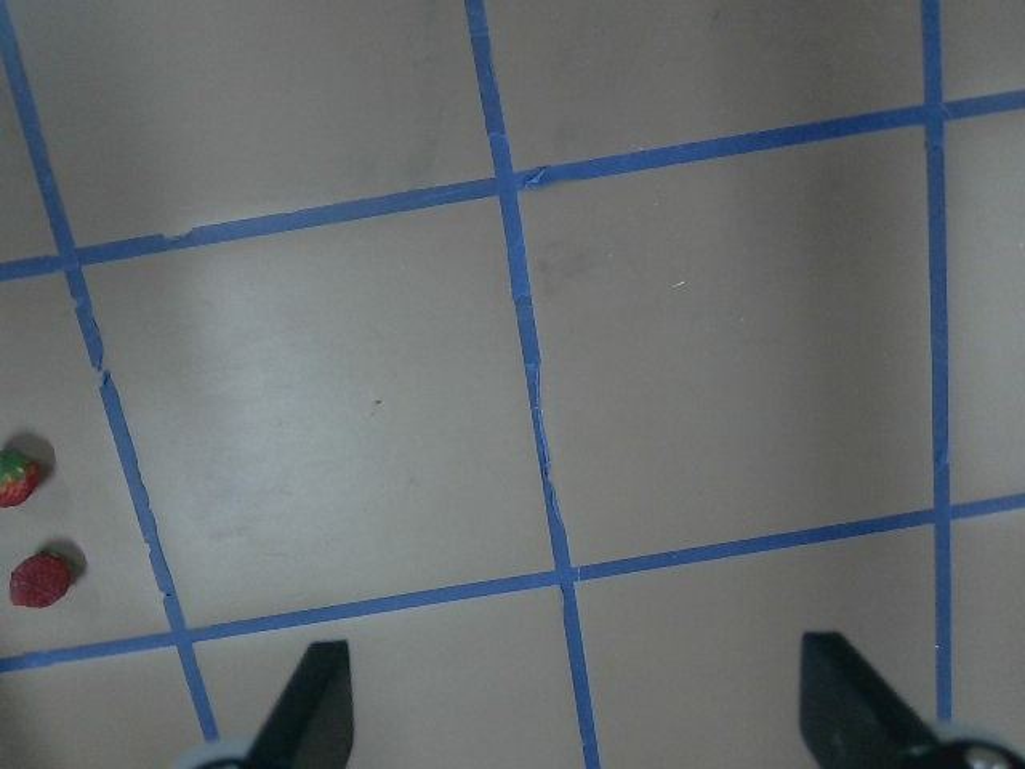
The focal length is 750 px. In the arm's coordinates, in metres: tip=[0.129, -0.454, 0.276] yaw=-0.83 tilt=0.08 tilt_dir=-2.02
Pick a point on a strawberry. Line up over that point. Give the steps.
Strawberry: pixel (20, 473)
Going straight down, the gripper lands at: (524, 399)
Offset right in the image ≈ -0.287 m
Offset up in the image ≈ -0.031 m
Image right, in the arm's axes = (cos(yaw), sin(yaw)) = (cos(-0.83), sin(-0.83)) = (0.675, -0.738)
Image up, in the arm's axes = (-sin(yaw), cos(yaw)) = (0.738, 0.675)
Move = offset right × image right + offset up × image up = -0.287 × (0.675, -0.738) + (-0.031) × (0.738, 0.675) = (-0.217, 0.191) m
Target = tip + move = (0.129, -0.454) + (-0.217, 0.191) = (-0.088, -0.263) m
Length of the move = √((-0.217)² + 0.191²) = 0.289 m
Lined up before moving (within 0.02 m)? 0.289 ≥ 0.02, so no
